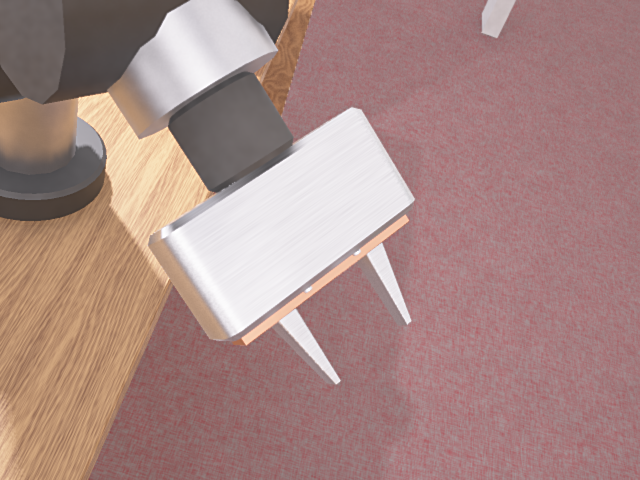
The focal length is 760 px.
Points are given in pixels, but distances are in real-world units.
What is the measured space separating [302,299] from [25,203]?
40.0 centimetres

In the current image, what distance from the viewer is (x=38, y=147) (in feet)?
2.222

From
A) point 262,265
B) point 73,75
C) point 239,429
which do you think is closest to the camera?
point 73,75

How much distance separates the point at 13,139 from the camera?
66.6 cm

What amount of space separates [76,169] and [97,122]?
0.126 metres

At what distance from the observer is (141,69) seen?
341 mm

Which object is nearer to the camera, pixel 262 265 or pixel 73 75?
pixel 73 75

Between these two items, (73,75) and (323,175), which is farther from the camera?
(323,175)

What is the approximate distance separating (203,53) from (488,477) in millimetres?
1328

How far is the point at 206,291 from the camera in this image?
35.1 cm

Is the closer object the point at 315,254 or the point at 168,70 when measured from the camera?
the point at 168,70

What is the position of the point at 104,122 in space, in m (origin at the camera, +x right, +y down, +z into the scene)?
(-0.237, -0.129, 0.830)

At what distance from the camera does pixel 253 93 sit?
0.366 meters

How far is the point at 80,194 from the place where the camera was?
710 millimetres

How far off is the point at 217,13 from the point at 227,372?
121.1cm

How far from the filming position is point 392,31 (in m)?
2.687

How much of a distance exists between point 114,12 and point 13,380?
1.215 ft

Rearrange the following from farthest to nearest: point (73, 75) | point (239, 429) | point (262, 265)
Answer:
point (239, 429)
point (262, 265)
point (73, 75)

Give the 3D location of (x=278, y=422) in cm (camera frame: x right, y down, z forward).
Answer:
(-7.9, 34.9, 144.3)

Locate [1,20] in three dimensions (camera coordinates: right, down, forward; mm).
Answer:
(-151, -104, 358)

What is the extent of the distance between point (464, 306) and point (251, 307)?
59.08 inches

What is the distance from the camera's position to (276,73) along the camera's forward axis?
5.675ft

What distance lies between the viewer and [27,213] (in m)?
0.690
